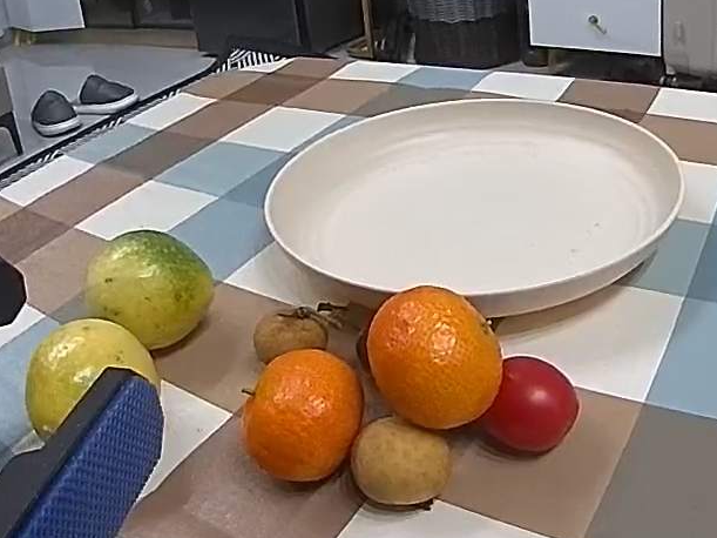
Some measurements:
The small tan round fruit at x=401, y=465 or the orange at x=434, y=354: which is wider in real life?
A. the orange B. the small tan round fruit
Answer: A
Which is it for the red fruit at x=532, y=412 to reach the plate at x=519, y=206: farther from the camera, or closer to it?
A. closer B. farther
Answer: B
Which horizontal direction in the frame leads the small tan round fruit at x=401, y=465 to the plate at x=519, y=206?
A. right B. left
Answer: A
